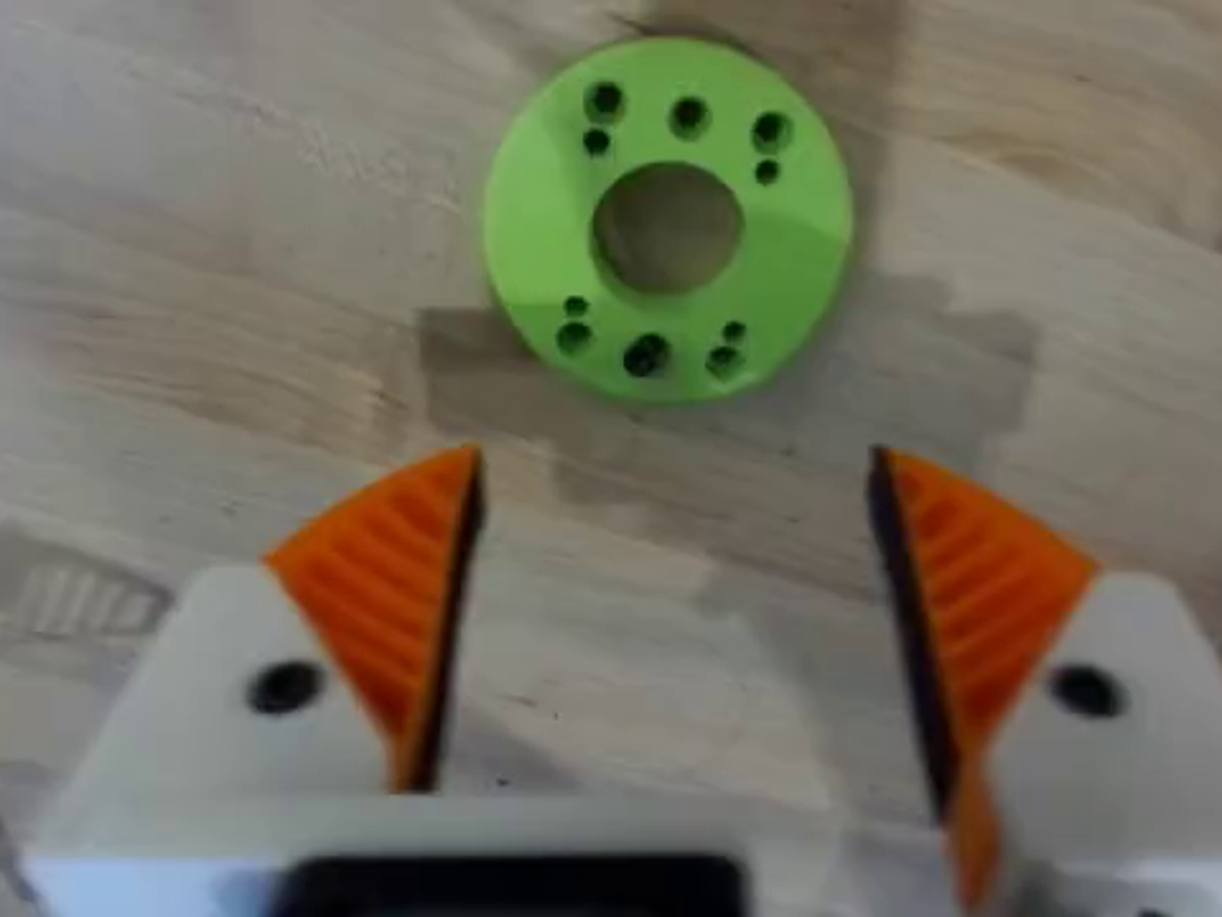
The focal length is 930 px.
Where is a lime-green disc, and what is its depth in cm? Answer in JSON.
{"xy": [668, 100], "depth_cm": 20.8}
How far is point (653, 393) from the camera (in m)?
0.24
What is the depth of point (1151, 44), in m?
0.23
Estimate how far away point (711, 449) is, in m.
0.27
